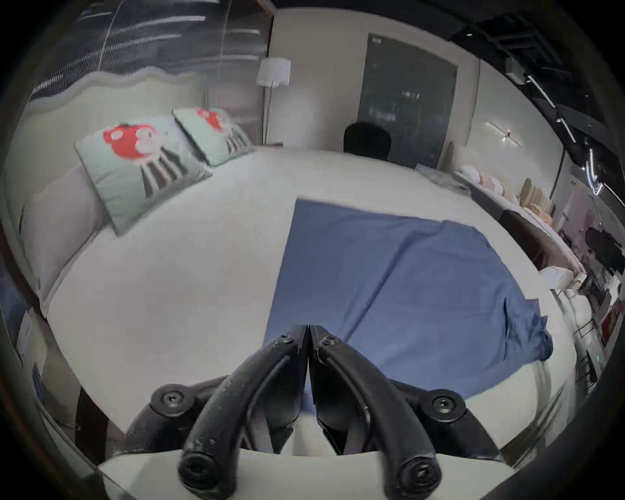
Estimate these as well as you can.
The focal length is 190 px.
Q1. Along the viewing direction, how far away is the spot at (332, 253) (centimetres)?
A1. 31.7

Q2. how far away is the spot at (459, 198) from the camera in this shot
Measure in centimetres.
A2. 77.6

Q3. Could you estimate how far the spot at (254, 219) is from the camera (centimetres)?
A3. 38.2

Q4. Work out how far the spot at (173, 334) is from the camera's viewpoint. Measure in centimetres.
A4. 17.4

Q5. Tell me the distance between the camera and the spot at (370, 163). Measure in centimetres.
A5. 100.2

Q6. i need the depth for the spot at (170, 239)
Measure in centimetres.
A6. 30.3

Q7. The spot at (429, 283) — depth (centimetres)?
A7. 27.8

